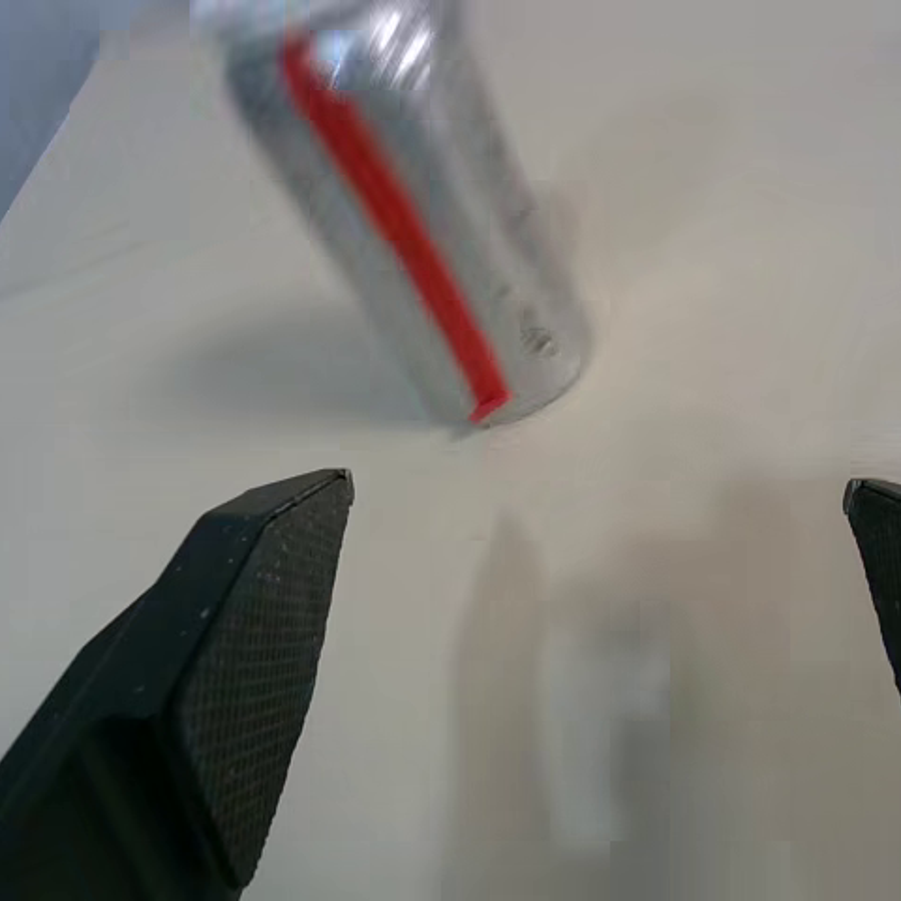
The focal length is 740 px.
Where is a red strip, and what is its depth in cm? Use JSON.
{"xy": [331, 113], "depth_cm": 14.6}
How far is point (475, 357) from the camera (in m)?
0.19
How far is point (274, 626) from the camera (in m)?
0.07
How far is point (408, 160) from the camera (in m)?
0.16
